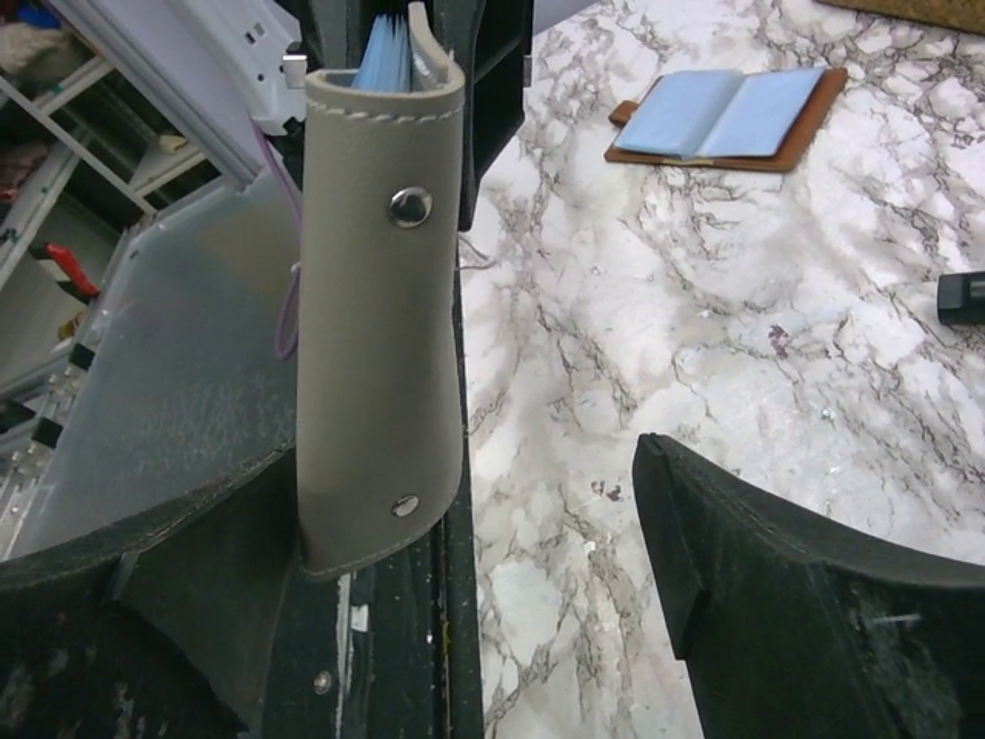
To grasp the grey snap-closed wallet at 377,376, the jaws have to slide left.
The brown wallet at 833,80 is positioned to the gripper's right.
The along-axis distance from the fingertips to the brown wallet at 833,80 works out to 364 millimeters.
